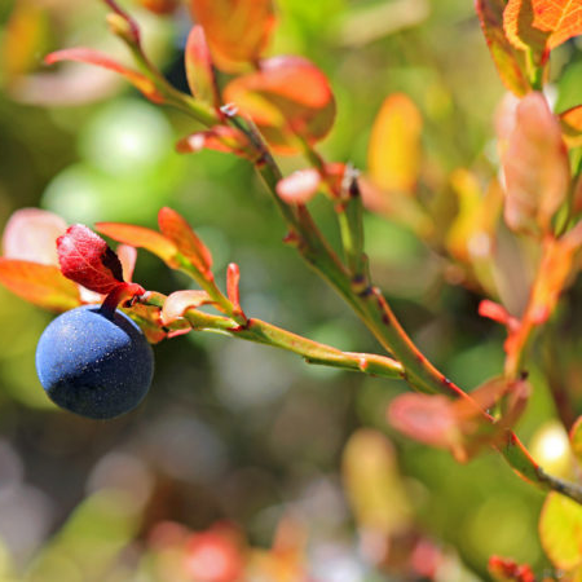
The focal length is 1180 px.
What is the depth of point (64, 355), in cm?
8.4
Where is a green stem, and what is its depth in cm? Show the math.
Location: (286, 342)
Edges: (141, 300), (402, 375)
Span in pixels = sqrt((402 - 141)^2 + (375 - 300)^2) = 272 px
True span ≈ 1.9 cm
Depth = focal length * true span / span in pixels = 1180 * 1.9 / 272 = 8.2 cm
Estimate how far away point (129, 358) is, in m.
0.084
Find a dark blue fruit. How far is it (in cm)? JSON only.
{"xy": [95, 362], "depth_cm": 8.4}
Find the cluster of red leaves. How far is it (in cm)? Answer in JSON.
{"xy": [105, 270], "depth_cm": 8.0}
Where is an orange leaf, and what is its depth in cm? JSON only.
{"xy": [534, 167], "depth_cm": 7.9}
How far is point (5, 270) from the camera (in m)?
0.086
